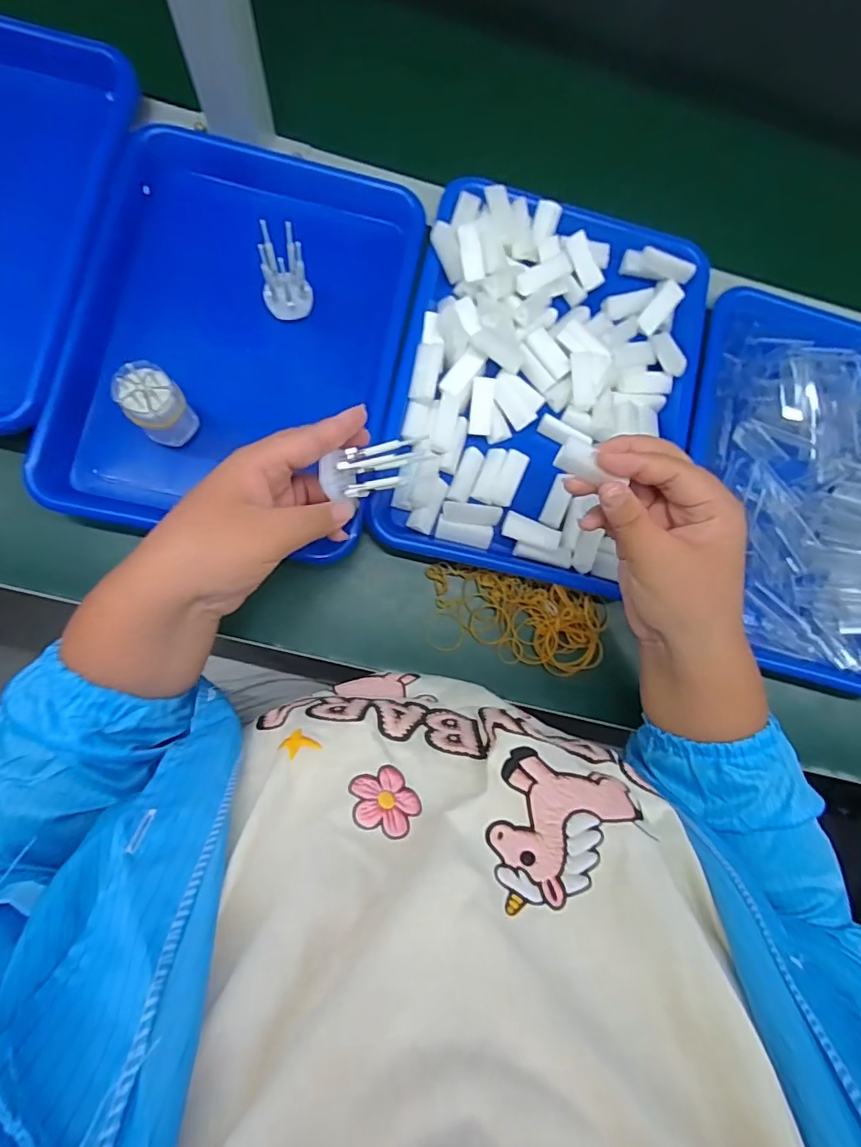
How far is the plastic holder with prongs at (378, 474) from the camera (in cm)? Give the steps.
Opposite edges: (317, 477), (439, 455)
True size ≈ 8.3 cm
Size in pixels = √((439 - 317)² + (477 - 455)²) = 124 px
Focal length ≈ 530 px
Distance from the camera = focal length · true size / size in pixels = 530 · 8.3 / 124 = 35.5 cm
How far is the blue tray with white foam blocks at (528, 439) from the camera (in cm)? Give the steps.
Opposite edges: (585, 210), (499, 573)
True size ≈ 31.6 cm
Size in pixels = √((585 - 499)² + (573 - 210)²) = 373 px
Distance from the camera = focal length · true size / size in pixels = 530 · 31.6 / 373 = 44.9 cm
